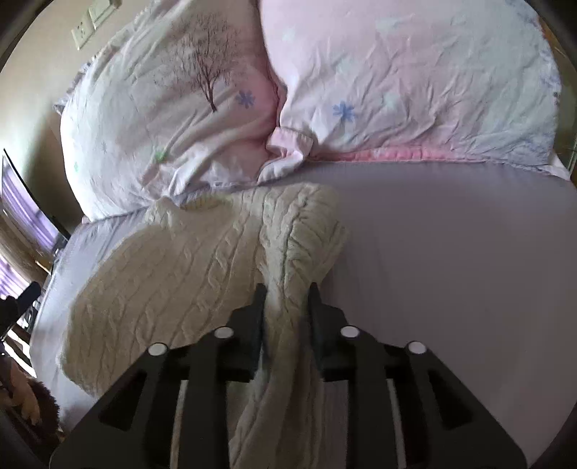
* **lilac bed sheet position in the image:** 450,288
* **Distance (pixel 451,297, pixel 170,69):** 36.2 cm
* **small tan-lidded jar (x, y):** small tan-lidded jar not visible
